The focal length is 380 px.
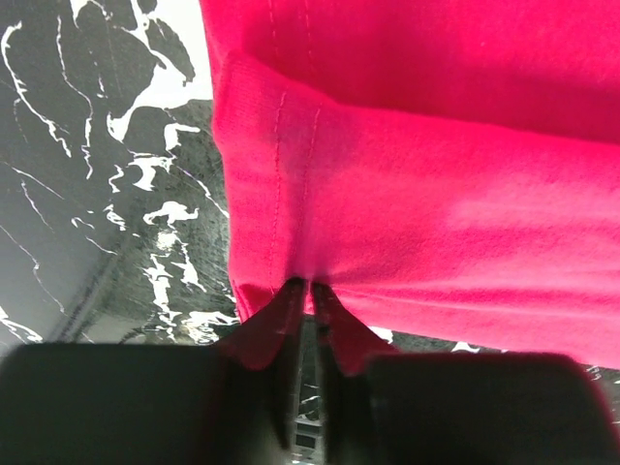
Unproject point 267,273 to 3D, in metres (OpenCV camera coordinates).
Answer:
(-0.015, 0.013, 0.133)

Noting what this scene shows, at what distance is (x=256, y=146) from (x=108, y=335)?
0.199 meters

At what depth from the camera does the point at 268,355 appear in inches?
2.86

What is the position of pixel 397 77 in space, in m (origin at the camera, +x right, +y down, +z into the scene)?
(0.019, -0.035, 0.082)

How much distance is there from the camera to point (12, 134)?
0.116m

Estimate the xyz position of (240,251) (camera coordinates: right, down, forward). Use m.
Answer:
(-0.024, 0.005, 0.126)

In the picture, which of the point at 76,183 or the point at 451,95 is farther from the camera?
the point at 76,183

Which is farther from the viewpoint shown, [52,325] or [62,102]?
[52,325]

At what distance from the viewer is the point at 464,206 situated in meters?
0.098

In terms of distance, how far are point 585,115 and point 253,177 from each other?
7.9 centimetres

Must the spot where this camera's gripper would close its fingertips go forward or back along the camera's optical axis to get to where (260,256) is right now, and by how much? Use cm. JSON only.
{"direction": "back", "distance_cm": 2.3}

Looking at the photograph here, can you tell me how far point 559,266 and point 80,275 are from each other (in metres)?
0.196

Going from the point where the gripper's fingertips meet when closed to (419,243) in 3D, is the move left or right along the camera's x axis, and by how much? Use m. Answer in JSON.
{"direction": "right", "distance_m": 0.034}

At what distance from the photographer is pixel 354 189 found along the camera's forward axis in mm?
99

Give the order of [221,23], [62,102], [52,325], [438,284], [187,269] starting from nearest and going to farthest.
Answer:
1. [221,23]
2. [62,102]
3. [438,284]
4. [187,269]
5. [52,325]

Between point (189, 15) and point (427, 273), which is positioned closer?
point (189, 15)

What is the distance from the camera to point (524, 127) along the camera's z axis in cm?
8.5

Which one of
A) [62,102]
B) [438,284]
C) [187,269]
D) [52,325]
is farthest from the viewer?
[52,325]

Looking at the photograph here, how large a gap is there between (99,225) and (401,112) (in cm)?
12.2

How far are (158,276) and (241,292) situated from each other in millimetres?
49

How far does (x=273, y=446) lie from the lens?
70mm

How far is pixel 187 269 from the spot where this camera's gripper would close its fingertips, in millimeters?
53

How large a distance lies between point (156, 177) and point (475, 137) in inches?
3.72

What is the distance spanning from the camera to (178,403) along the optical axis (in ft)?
0.102

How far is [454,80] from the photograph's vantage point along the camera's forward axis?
0.265ft

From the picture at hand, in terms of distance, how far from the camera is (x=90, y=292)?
0.190 m

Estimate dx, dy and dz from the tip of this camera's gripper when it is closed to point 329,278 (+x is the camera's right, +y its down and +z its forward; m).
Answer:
(0.008, -0.005, -0.017)
